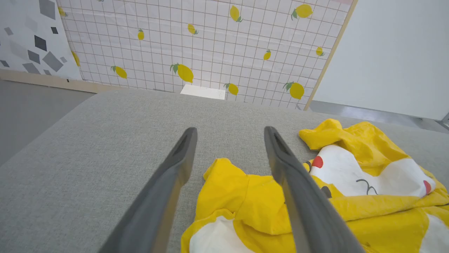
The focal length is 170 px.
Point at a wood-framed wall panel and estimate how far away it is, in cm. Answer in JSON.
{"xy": [210, 42], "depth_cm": 78.2}
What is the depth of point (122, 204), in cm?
19.4
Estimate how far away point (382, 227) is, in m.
0.177
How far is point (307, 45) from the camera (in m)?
0.769
